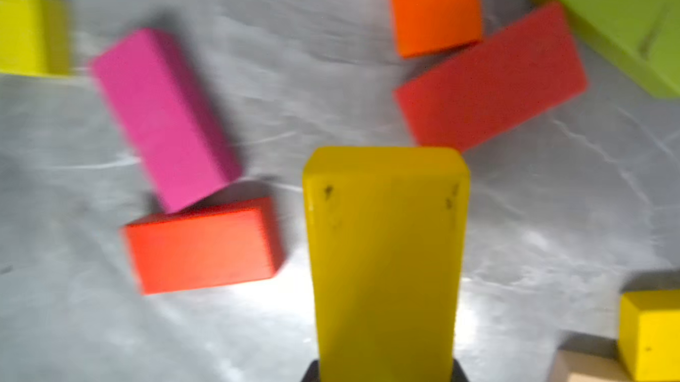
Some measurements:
To grasp the red block at column 515, row 75, what opening width is needed?

2.9 centimeters

How far away from the viewer does the red block at column 515, row 75 sit?

11.6 centimeters

